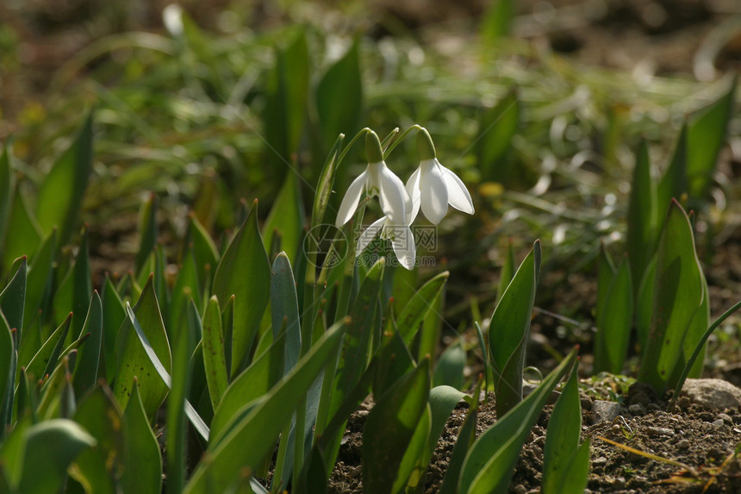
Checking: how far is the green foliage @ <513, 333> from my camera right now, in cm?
45.9 cm.
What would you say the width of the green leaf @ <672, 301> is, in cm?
2.1 cm.
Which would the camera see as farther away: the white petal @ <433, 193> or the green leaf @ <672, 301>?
The green leaf.
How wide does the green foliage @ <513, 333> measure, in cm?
1.6 cm.
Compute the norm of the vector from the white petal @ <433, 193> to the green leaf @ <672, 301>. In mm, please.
152 mm.
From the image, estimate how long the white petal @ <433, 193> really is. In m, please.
0.021 m.
